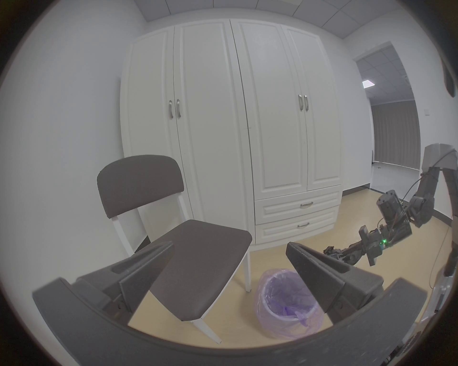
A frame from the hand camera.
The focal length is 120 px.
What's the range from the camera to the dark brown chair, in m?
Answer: 0.371 metres
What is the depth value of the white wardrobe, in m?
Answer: 0.636 metres
